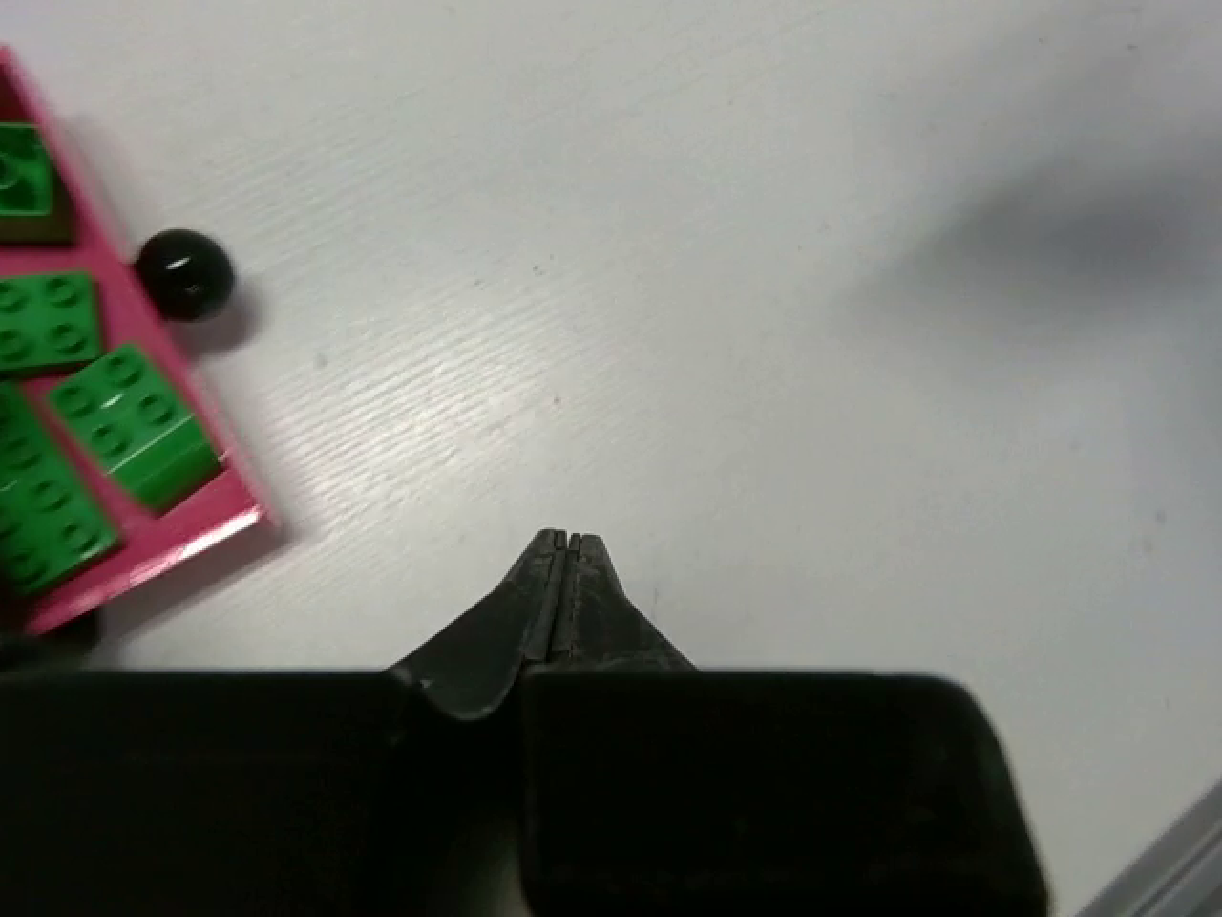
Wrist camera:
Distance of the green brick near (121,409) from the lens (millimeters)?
231 millimeters
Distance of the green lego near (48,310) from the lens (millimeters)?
237 millimeters
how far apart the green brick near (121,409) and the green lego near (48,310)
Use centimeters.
4.2 centimeters
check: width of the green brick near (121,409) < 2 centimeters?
No
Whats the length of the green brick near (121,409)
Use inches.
1.9 inches
